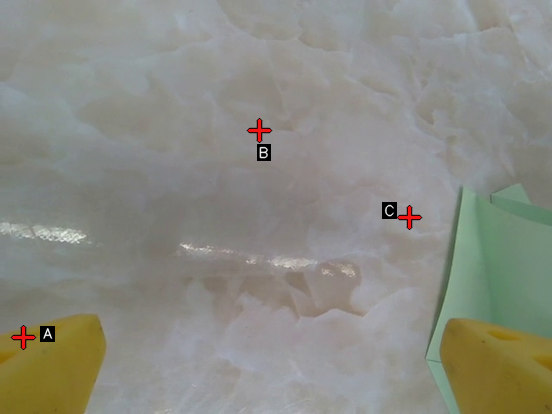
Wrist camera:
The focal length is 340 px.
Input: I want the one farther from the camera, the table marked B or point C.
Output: point C
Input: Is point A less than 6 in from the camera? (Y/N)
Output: Y
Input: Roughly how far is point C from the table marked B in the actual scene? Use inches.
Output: 3.6 in
